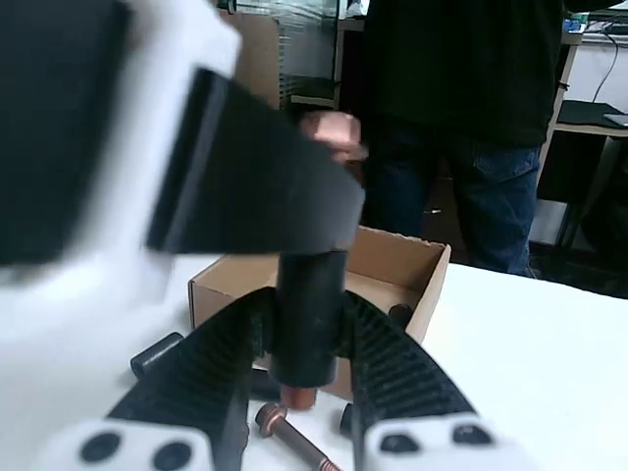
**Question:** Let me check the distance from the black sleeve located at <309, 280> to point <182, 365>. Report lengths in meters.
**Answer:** approx 0.038 meters

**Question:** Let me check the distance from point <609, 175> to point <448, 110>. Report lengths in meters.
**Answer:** approx 1.214 meters

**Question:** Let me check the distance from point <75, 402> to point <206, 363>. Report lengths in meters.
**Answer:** approx 0.205 meters

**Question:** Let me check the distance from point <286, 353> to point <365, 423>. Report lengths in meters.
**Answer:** approx 0.047 meters

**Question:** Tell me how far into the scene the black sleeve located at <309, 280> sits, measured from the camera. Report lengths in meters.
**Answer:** It's 0.119 meters away.

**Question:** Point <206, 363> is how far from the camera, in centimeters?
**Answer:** Estimated at 9.9 centimeters.

